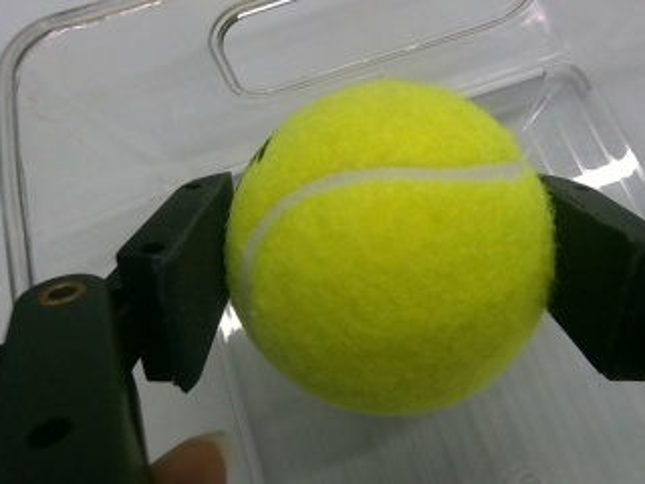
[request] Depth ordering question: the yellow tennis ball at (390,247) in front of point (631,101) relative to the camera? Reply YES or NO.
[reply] YES
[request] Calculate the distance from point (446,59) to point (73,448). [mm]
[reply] approx. 160 mm
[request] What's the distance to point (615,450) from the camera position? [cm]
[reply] approx. 11.8 cm
